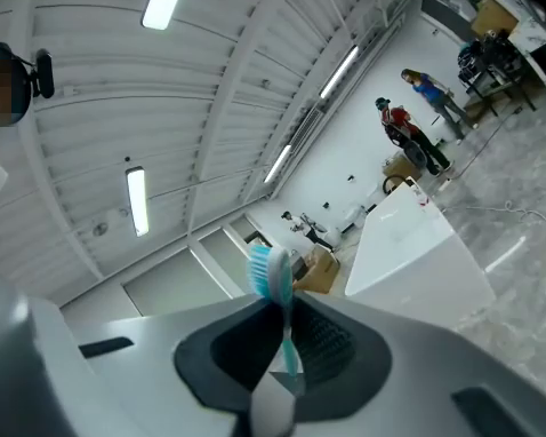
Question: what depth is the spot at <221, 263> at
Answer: about 3.87 meters

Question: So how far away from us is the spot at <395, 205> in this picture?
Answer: about 1.45 meters

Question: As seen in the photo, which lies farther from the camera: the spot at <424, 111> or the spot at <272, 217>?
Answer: the spot at <272, 217>

